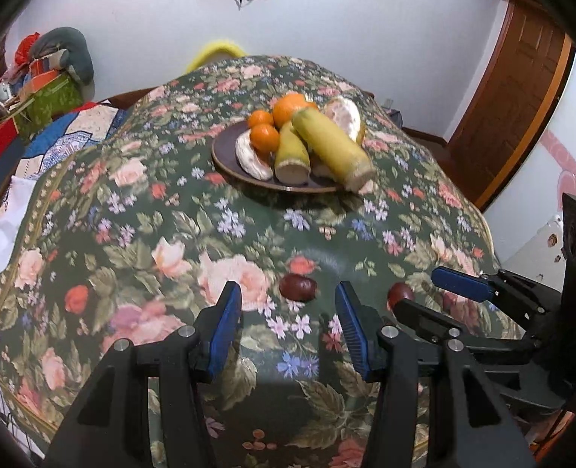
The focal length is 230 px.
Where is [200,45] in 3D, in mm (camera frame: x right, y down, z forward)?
(-512, -1091, 938)

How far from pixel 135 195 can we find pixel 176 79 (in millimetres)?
491

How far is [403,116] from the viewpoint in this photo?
5.363 ft

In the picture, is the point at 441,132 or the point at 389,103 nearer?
the point at 389,103

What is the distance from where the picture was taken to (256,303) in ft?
0.507

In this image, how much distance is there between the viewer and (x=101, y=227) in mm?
152

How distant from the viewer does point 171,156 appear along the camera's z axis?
0.234 meters

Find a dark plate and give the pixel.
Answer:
[229,162]

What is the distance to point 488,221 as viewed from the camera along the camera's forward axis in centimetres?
99.0

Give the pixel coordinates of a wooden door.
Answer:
(515, 87)

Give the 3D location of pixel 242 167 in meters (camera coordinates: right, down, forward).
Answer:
(-0.047, -0.069, 0.229)

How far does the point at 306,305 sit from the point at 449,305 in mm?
138

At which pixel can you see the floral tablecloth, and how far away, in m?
(146, 227), 0.175 m

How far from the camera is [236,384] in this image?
0.371ft

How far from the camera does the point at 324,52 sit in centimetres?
112.7

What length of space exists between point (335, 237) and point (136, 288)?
16.8cm

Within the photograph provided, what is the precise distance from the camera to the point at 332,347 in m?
0.139

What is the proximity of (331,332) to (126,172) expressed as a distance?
0.819ft

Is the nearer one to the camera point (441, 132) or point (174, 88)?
point (174, 88)

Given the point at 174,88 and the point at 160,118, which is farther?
the point at 174,88
